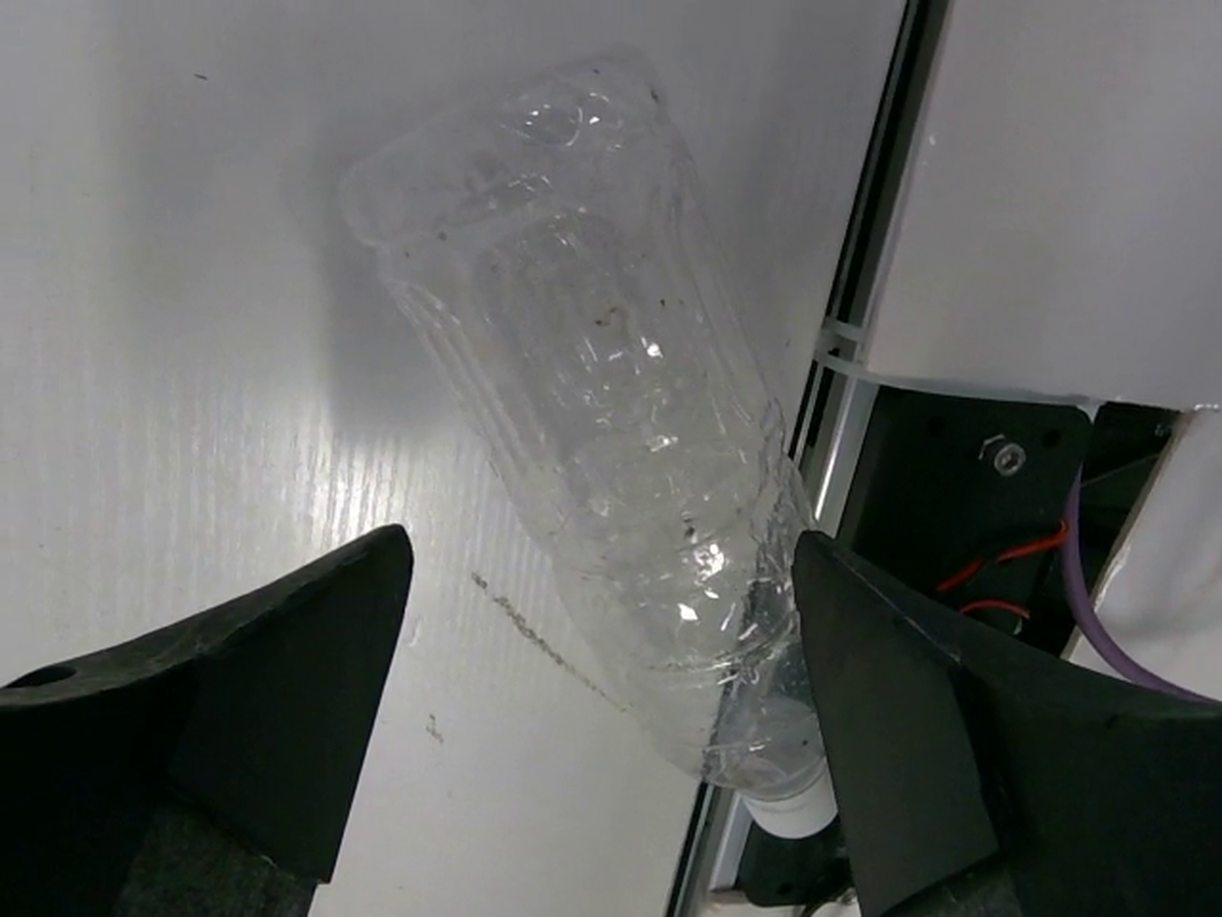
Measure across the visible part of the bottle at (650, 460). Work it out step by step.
Physical size ≈ 7.7 cm
Edge pixels: (528, 530), (768, 394)
Size in pixels = √((768 − 528)² + (530 − 394)²) = 276 px
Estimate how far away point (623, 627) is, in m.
0.223
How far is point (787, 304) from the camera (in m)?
0.202
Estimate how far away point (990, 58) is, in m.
0.185
